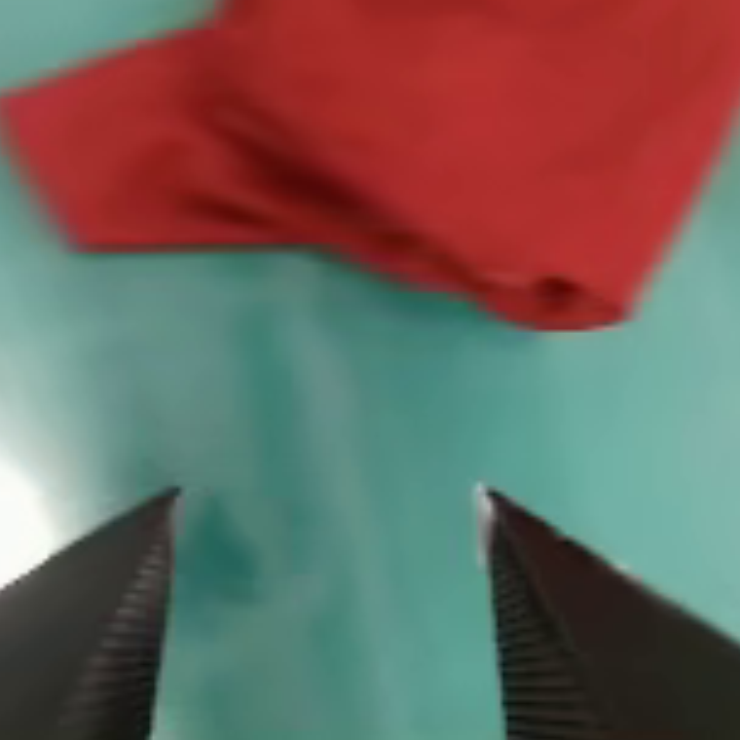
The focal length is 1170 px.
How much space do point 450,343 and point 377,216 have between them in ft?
0.211

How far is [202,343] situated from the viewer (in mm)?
439

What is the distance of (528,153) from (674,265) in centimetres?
9.8

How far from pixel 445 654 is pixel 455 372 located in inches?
4.20

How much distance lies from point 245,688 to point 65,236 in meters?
0.179

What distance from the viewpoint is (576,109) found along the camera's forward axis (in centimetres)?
42.8

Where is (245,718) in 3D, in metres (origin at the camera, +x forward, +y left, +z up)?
(0.415, 0.044, -0.124)

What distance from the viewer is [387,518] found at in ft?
1.441

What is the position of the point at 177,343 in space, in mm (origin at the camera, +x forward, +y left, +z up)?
(437, 72, 10)

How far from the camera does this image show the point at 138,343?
0.434 metres

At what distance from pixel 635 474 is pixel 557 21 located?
0.574ft

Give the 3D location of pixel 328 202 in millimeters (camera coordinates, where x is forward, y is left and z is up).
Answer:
(431, 15, 62)

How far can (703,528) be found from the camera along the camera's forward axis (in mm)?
462

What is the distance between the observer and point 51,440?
0.421 m

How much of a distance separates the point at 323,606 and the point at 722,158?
0.818 feet

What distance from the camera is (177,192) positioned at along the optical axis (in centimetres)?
42.6

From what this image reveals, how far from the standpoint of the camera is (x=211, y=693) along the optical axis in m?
0.415

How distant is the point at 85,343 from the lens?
430 millimetres
